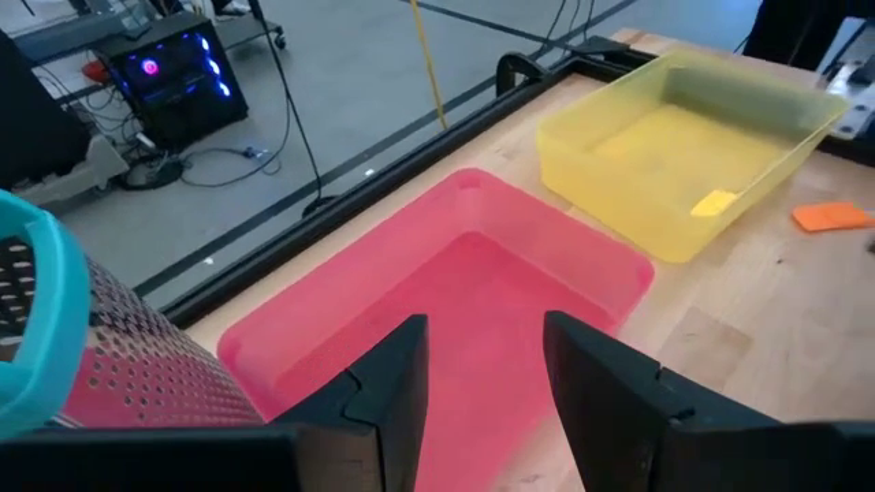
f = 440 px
**Question:** Are the gripper fingertips closer than 5in to the red tray at column 451, row 286?
A. No
B. Yes
**Answer:** A.

